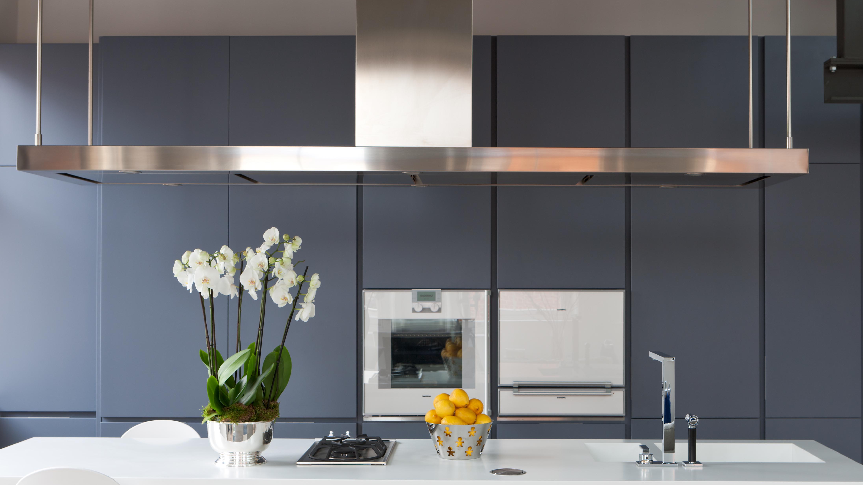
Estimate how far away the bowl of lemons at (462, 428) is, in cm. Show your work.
Endpoints: (458, 388), (458, 459)
Real size ~ 24.5 cm
Size in the image = 459 - 388 = 71 px
Focal length ~ 740 px
Depth = focal length * real size / size in the image = 740 * 24.5 / 71 = 255.4 cm
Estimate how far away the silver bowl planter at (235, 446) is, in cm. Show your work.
Endpoints: (208, 438), (272, 438)
Real size ~ 21.0 cm
Size in the image = 272 - 208 = 64 px
Depth = focal length * real size / size in the image = 740 * 21.0 / 64 = 242.8 cm
